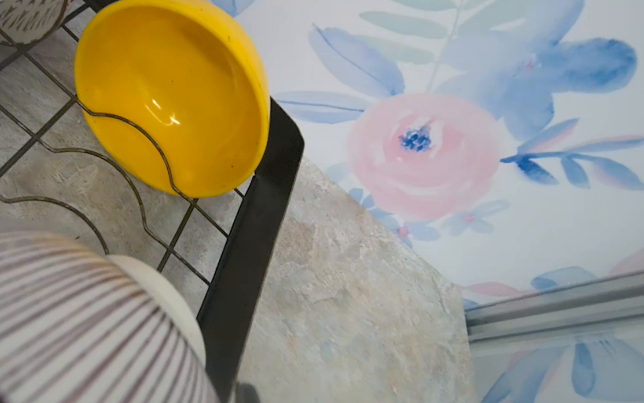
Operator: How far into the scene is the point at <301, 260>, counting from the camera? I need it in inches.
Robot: 12.9
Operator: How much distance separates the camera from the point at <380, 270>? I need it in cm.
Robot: 41.2
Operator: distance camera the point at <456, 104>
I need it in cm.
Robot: 35.5
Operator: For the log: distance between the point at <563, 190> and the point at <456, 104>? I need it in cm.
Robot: 12.9
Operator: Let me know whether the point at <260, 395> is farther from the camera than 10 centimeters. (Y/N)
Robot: Y
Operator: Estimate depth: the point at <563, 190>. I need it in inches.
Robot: 16.2
